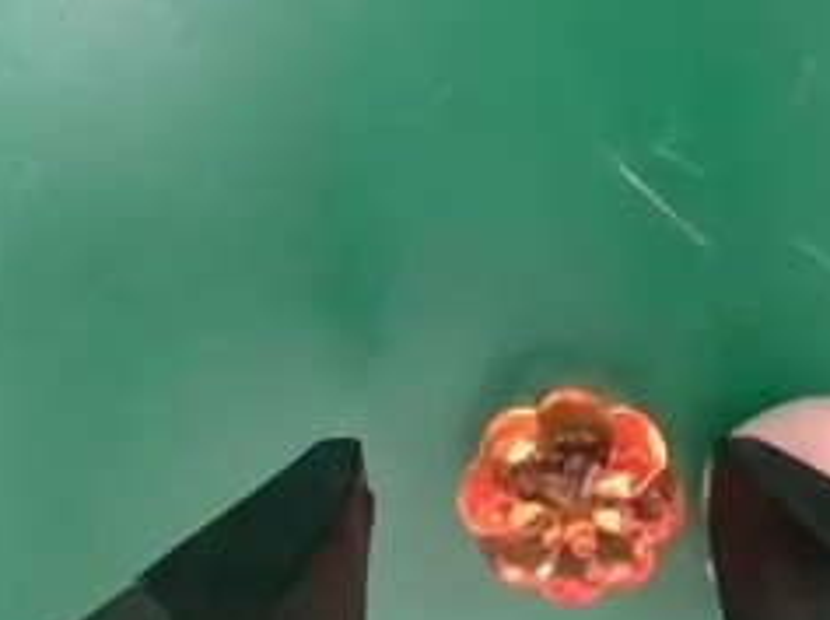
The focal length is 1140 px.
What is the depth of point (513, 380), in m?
0.129
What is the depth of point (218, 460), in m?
0.131
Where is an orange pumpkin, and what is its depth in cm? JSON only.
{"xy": [572, 492], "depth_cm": 12.3}
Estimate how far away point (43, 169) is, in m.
0.119
